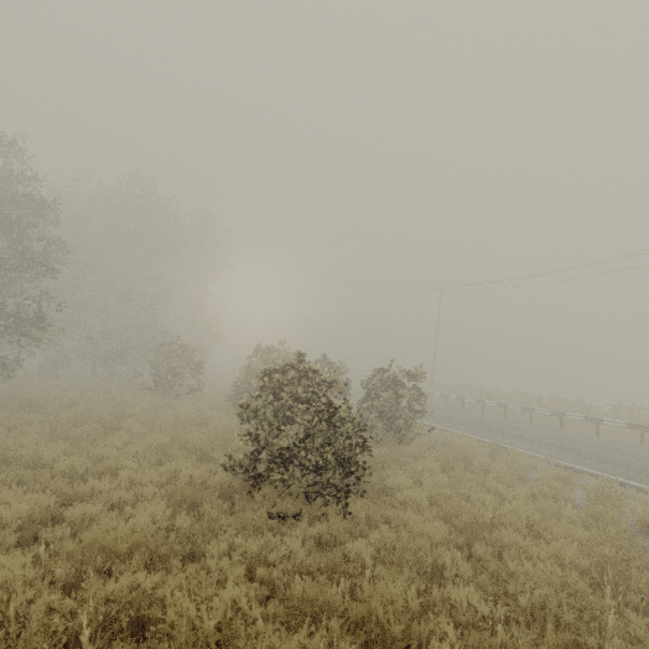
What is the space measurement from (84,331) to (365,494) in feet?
90.2

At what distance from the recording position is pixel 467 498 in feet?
29.3

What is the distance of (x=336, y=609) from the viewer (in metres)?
4.51

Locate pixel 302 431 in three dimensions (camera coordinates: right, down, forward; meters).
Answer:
(-0.41, 2.02, 7.66)

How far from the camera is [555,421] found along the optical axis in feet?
80.1

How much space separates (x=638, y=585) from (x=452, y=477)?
14.6 ft

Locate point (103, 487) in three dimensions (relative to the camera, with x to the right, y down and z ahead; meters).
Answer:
(-4.04, 2.97, 7.48)

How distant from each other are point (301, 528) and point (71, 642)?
306 centimetres

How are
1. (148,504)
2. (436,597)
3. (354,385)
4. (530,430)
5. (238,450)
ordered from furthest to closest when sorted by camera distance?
(354,385) → (530,430) → (238,450) → (148,504) → (436,597)

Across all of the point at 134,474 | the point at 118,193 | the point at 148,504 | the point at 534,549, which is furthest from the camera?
the point at 118,193

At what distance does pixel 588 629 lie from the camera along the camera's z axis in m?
4.28

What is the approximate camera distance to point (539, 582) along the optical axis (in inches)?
183

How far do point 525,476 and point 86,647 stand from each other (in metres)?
10.9

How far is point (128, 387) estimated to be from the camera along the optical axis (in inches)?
1063

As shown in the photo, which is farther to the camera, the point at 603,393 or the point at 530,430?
the point at 603,393

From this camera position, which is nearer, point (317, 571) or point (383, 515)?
point (317, 571)

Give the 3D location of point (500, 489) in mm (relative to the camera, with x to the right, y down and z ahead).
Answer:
(3835, 3568, 8763)

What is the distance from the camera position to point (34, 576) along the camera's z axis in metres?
4.55

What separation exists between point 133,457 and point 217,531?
5575 mm

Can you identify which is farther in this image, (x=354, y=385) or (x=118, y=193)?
(x=354, y=385)

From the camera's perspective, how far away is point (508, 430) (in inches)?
719

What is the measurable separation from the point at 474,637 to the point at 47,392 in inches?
921

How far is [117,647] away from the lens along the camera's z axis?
3624 mm
